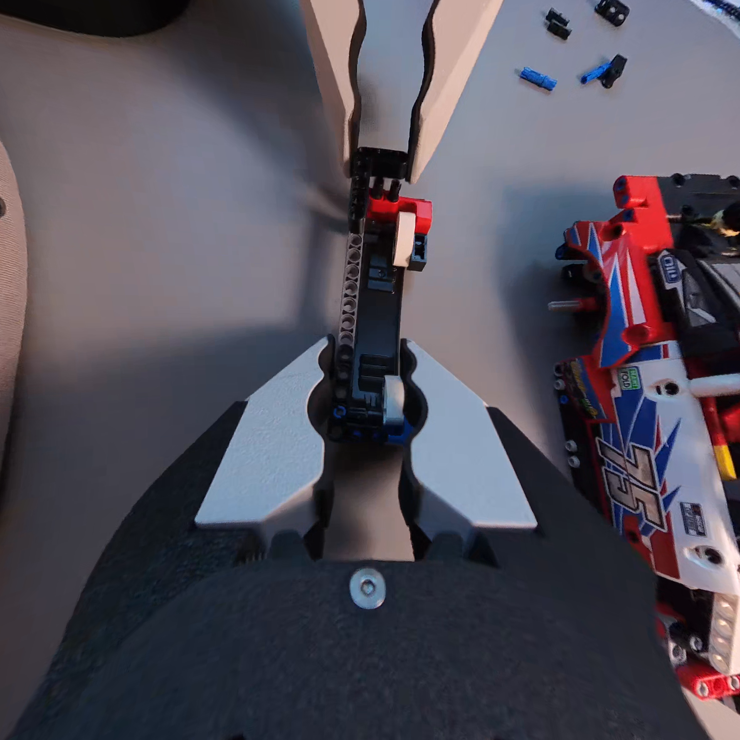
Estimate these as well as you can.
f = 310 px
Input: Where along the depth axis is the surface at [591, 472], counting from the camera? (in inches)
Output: Its depth is about 6.2 inches.
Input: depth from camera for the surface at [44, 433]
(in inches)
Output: Estimated at 5.3 inches.
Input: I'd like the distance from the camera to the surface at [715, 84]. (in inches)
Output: That's 9.1 inches.
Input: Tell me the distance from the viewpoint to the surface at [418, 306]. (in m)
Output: I'd say 0.169 meters.
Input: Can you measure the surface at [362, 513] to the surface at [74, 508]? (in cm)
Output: Roughly 12.2 centimeters in a straight line.
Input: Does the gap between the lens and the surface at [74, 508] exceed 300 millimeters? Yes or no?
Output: No
